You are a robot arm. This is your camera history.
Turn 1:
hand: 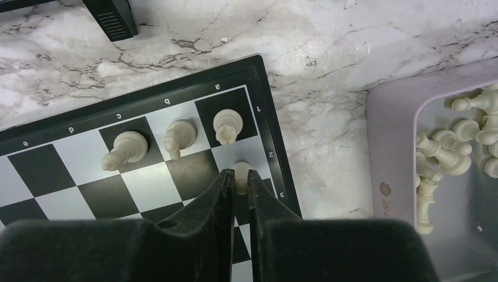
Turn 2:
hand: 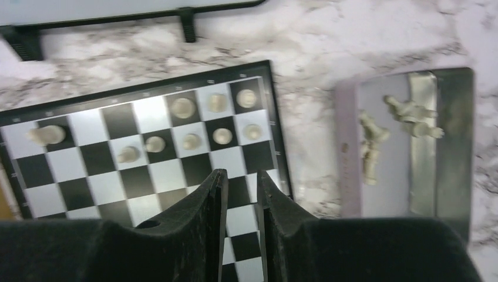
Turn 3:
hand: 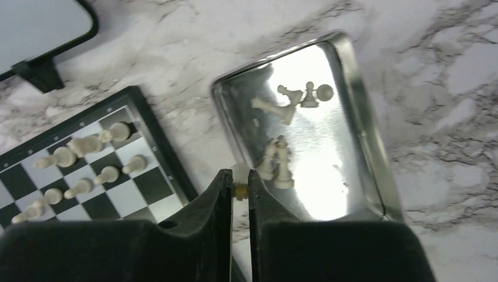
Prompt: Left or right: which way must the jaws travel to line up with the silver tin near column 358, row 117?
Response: right

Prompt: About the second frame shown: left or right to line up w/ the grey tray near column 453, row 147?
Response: right

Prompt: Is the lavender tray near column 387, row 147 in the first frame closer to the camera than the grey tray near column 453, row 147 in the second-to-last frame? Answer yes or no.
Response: yes

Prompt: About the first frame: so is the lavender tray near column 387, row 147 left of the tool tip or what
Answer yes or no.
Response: no

